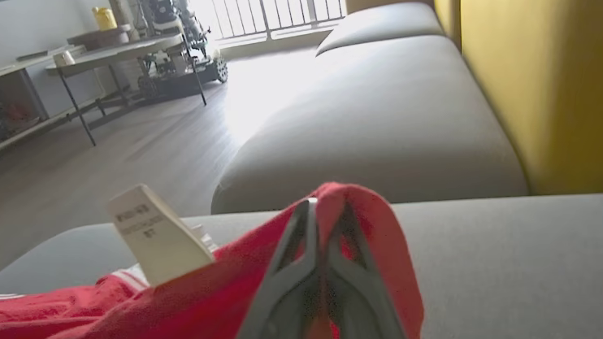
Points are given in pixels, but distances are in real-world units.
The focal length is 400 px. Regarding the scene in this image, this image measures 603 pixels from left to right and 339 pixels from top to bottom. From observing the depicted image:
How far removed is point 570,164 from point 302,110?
0.57 m

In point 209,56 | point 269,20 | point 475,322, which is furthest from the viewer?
point 269,20

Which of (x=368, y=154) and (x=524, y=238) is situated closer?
(x=524, y=238)

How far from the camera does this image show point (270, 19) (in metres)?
3.47

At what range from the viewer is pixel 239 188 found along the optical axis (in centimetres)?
76.4

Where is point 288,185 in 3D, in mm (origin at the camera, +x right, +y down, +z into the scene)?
(-22, 29, 726)

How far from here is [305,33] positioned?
10.889 feet

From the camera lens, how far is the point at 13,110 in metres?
2.25

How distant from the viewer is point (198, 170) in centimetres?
164.8

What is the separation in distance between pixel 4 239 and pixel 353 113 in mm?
1418

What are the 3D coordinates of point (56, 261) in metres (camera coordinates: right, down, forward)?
(-0.342, 0.128, 0.581)

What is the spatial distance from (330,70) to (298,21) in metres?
2.41

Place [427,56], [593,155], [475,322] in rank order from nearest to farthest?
1. [475,322]
2. [593,155]
3. [427,56]

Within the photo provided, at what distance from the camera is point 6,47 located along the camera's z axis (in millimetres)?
2288

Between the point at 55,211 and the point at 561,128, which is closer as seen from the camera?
the point at 561,128

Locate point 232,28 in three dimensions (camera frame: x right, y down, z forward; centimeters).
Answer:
(-61.3, -127.0, 358.4)

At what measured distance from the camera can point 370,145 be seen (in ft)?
2.37

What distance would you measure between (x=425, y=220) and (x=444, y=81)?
0.57 meters

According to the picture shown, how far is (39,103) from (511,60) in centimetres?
240.2

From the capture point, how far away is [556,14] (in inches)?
19.60

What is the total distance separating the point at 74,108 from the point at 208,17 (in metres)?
1.57

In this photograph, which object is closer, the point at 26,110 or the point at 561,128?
the point at 561,128

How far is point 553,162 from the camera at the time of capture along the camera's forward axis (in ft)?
1.86
